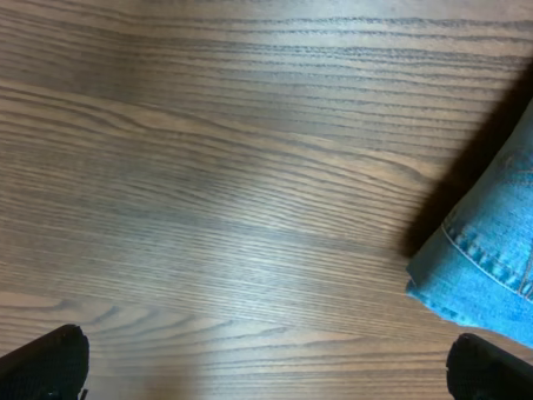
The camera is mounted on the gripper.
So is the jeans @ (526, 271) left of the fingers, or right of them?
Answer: right
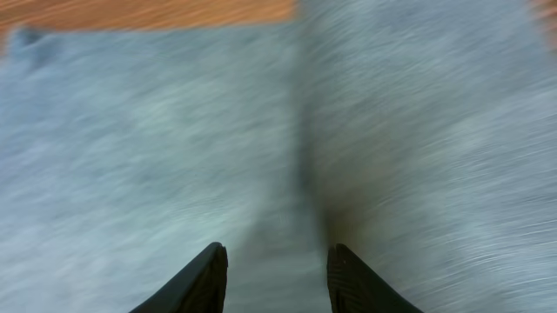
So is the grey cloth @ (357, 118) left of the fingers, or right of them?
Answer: right
